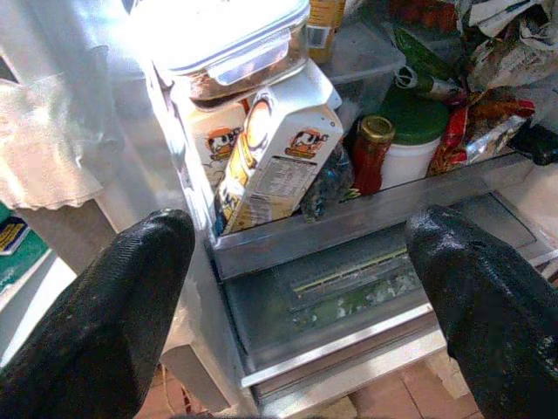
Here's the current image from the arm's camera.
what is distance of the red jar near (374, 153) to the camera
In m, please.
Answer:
Approximately 0.392 meters.
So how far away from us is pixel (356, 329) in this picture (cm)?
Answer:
That's 45.1 centimeters.
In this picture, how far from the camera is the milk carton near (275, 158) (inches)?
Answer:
Roughly 13.1 inches.
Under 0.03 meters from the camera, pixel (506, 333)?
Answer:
No
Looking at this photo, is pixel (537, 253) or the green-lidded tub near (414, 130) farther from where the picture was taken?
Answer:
Pixel (537, 253) is farther.
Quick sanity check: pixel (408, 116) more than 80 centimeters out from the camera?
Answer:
No
